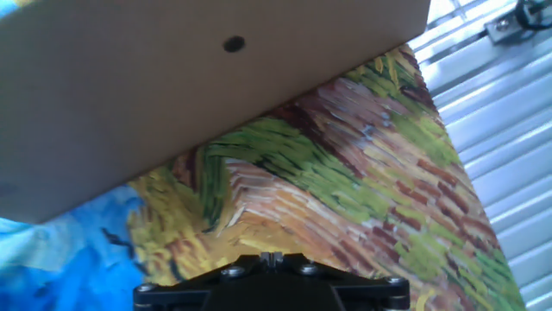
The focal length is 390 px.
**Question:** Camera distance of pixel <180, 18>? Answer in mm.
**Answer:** 333 mm

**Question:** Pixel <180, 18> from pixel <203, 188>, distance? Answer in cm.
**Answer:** 24.8 cm

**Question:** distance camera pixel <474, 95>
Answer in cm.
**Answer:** 51.1 cm

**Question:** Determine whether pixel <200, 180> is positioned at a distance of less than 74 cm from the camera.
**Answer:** yes

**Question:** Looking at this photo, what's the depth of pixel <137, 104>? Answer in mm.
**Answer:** 400 mm

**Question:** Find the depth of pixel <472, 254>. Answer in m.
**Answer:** 0.514 m

